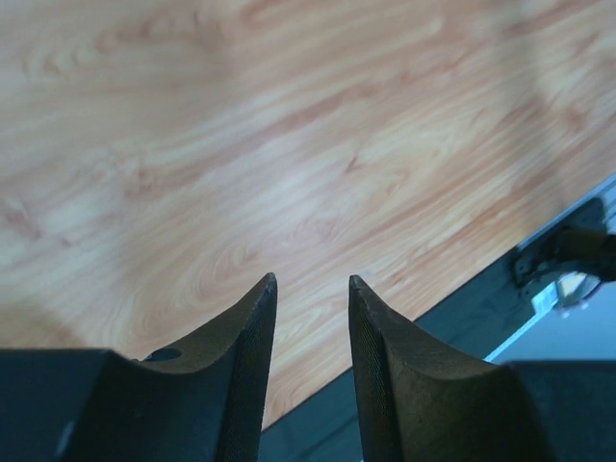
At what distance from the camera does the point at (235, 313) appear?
Maybe 0.102 m.
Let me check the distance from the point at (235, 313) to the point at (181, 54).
That's roughly 0.272 m.
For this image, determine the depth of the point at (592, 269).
Its depth is about 0.472 m.
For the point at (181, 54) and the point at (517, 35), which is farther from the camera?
It's the point at (517, 35).
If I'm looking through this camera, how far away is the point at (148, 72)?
Somewhere near 0.293 m.
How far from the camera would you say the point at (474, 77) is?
The camera is 0.427 m from the point at (474, 77).
